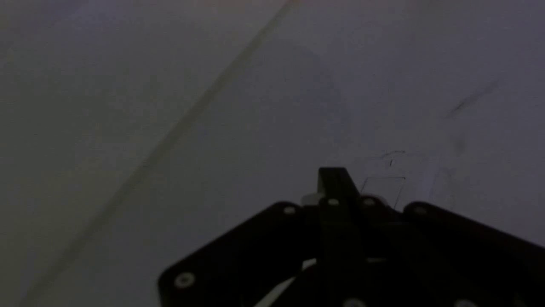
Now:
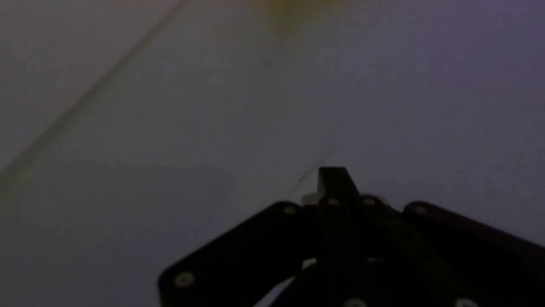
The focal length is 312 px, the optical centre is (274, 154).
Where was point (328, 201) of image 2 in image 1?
on the gripper
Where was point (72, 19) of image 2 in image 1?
out of view
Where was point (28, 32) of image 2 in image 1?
out of view
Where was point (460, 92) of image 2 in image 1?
out of view
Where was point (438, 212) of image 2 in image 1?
on the gripper
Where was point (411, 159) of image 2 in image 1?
out of view
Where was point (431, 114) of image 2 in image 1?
out of view
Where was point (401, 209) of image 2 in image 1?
on the gripper
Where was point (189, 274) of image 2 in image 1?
on the gripper
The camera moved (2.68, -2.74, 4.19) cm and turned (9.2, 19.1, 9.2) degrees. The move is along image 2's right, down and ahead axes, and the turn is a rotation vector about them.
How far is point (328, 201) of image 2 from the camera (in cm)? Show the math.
Same point in image 1: it moves with the camera, so can't triangulate
Estimated depth: about 12.7 cm
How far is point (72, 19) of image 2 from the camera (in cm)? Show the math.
Same point in image 1: out of view, so can't triangulate
Estimated depth: about 23.1 cm
